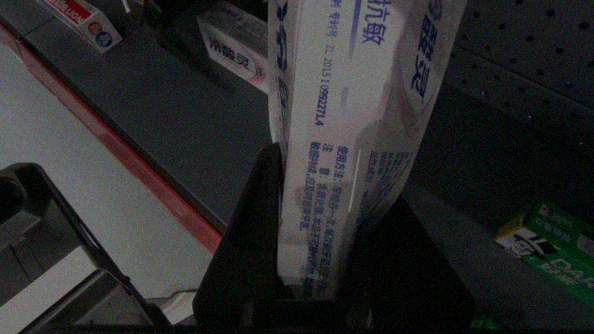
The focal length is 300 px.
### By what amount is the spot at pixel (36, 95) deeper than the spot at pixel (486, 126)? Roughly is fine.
~1185mm

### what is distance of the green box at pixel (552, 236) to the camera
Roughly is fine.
~234mm

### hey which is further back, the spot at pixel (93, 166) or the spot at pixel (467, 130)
the spot at pixel (93, 166)

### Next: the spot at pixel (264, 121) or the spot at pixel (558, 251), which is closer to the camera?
the spot at pixel (558, 251)

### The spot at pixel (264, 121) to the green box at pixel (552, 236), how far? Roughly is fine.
~290mm

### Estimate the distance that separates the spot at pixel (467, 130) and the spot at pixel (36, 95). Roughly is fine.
~1940mm

